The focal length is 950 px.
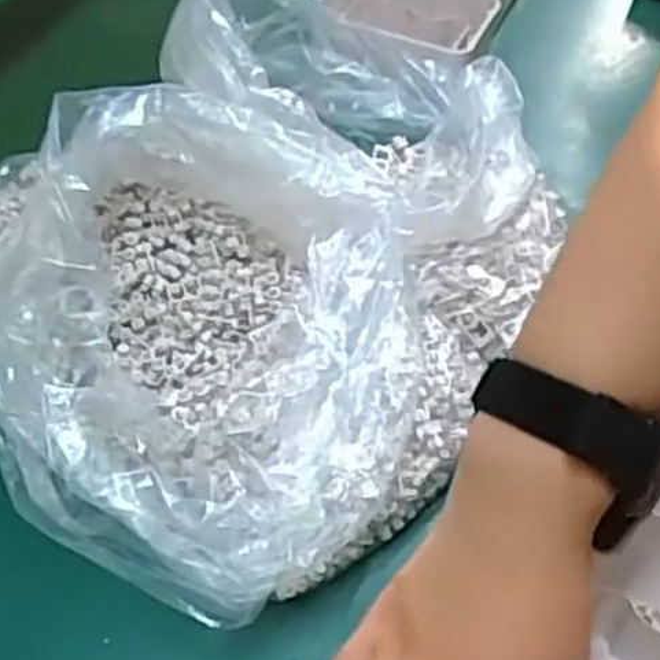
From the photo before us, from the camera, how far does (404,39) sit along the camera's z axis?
0.695 m

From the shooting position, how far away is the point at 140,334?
518 mm

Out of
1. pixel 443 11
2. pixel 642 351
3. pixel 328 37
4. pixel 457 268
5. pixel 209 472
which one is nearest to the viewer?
pixel 642 351

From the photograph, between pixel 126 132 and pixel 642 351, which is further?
pixel 126 132

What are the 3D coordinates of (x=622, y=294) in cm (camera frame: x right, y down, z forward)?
(9.4, -1.1, 30.9)

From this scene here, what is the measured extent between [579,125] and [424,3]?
156 millimetres

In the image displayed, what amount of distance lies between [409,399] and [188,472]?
0.114 meters

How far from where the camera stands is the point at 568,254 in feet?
1.086

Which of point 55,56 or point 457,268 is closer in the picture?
point 457,268

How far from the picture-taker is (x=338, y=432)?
1.454ft

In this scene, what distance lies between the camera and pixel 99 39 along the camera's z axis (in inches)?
31.68

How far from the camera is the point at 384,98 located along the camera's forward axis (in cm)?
65.8

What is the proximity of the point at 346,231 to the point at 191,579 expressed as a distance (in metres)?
0.195

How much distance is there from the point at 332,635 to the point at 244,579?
0.065 meters

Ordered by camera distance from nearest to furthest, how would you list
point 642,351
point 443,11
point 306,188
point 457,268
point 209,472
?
point 642,351, point 209,472, point 306,188, point 457,268, point 443,11

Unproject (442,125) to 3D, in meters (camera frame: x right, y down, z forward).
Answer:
(0.072, -0.131, 0.621)

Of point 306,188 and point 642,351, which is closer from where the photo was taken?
point 642,351

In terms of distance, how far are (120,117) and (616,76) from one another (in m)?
0.467

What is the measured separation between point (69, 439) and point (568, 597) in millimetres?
206

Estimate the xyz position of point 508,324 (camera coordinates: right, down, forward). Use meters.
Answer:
(0.101, -0.003, 0.541)

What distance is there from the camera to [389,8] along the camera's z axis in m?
0.744

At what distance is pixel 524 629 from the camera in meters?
0.318

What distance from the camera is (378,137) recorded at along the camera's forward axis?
0.655 meters
